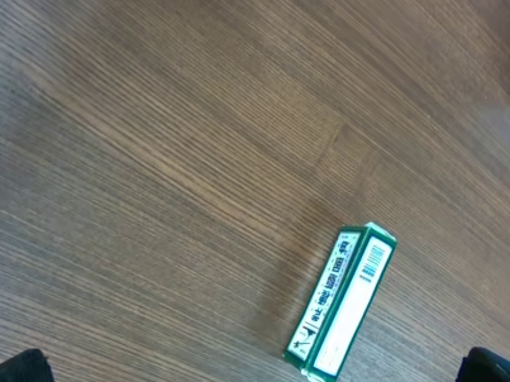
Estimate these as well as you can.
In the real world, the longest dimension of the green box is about 3.8 inches.
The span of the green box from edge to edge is 1.4 inches.
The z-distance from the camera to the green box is 9.3 inches.
